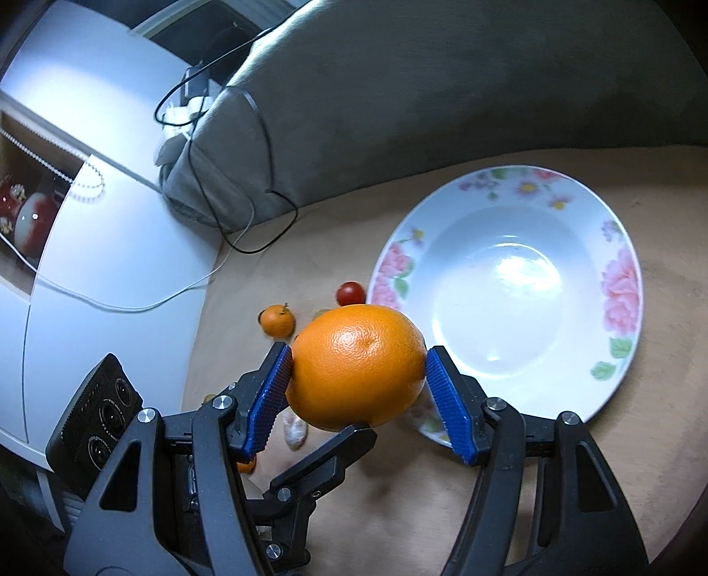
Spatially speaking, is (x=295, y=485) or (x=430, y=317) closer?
(x=295, y=485)

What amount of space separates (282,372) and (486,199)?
168 millimetres

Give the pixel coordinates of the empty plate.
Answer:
(620,231)

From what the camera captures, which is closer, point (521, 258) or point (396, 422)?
point (521, 258)

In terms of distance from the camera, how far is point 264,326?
0.273 m

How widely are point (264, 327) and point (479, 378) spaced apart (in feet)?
0.704

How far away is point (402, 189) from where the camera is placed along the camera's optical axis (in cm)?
26.0

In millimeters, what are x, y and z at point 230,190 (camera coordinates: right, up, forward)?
(-191, 136, 367)

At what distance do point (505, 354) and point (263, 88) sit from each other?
0.270 meters

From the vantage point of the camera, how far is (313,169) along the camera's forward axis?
0.287 meters

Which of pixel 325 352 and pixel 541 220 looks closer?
pixel 325 352

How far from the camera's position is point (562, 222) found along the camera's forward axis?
0.423 feet

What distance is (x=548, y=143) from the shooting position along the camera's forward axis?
0.160m

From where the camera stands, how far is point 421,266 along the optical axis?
19.5 centimetres

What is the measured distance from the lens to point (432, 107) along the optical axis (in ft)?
0.565

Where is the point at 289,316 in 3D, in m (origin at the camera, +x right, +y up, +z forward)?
(-0.071, -0.038, 0.280)

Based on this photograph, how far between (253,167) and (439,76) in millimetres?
245

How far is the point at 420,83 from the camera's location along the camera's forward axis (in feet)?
0.504
